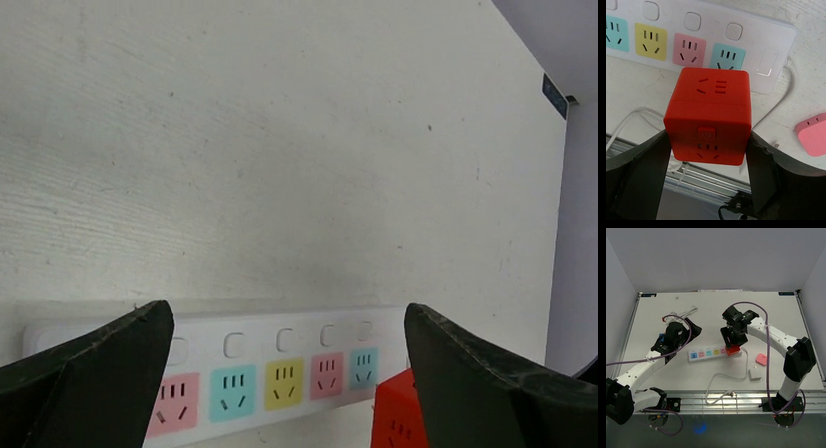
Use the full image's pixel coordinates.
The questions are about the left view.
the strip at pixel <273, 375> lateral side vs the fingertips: Left.
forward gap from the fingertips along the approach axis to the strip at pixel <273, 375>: 47 mm.
